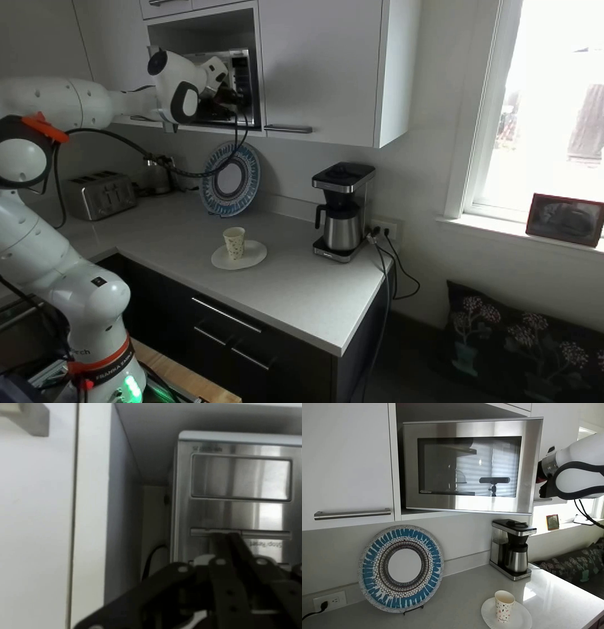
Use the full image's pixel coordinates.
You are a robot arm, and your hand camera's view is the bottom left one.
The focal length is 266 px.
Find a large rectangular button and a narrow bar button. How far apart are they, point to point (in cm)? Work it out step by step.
Large rectangular button: pixel (241, 477), depth: about 17.5 cm
Narrow bar button: pixel (267, 534), depth: about 17.6 cm
Gap across the image: about 4.1 cm
Depth gap = 17.6 - 17.5 = 0.1 cm
Distance = sqrt(gap across the image^2 + depth gap^2) = sqrt(4.1^2 + 0.1^2) = 4.1 cm
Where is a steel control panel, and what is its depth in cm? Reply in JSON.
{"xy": [223, 513], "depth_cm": 17.5}
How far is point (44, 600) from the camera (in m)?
0.160
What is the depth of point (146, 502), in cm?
52.6
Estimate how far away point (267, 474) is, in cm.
17.6
